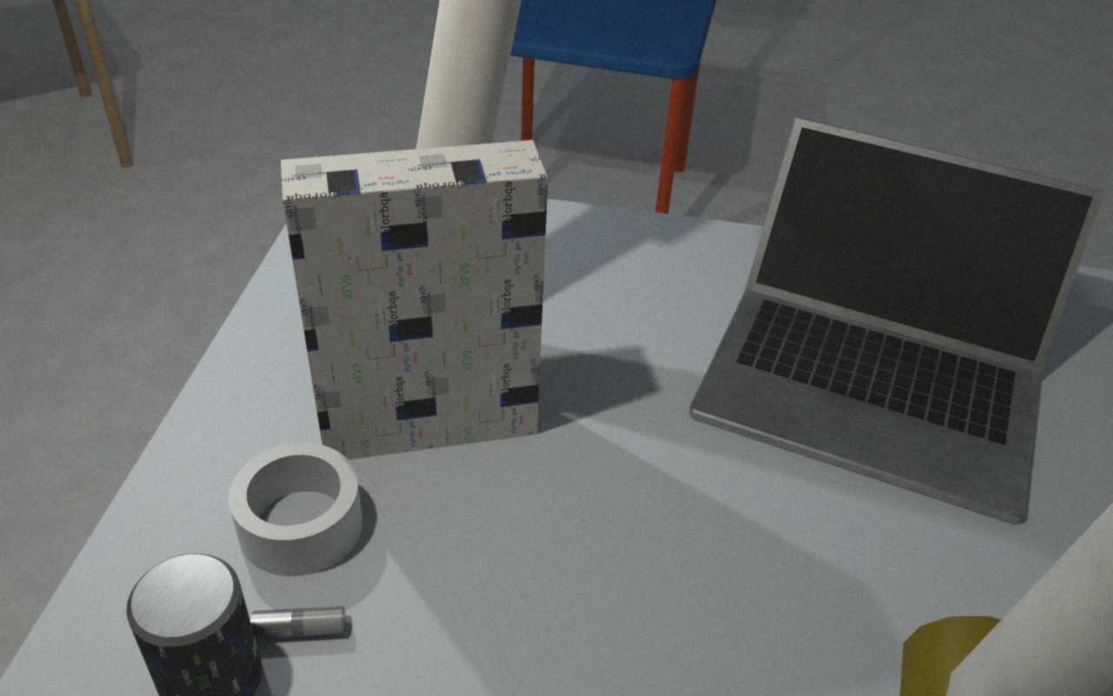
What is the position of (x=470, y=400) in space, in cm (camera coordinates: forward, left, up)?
(91.9, 7.7, -4.7)

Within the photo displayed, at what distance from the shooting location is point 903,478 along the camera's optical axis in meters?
0.932

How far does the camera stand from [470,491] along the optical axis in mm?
914

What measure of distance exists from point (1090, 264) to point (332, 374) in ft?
6.462

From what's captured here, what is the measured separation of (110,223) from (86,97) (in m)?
0.587

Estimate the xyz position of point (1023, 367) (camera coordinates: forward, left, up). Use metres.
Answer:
(1.050, -0.477, -0.020)

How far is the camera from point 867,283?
1.088 m

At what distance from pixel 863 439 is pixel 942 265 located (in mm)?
227

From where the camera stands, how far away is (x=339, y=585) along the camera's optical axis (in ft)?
2.736

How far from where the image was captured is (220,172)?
2.386 meters

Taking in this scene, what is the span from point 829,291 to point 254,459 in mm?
616

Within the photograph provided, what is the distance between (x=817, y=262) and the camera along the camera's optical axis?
1.101 meters

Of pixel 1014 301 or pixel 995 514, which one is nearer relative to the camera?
pixel 995 514

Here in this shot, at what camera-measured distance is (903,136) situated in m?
2.649

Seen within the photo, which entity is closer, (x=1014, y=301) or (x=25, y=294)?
(x=1014, y=301)

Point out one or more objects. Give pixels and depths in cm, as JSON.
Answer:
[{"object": "battery", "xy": [298, 622], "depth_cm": 78.5}]

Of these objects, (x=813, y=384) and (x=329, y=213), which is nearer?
(x=329, y=213)

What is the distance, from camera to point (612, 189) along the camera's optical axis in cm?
240.5
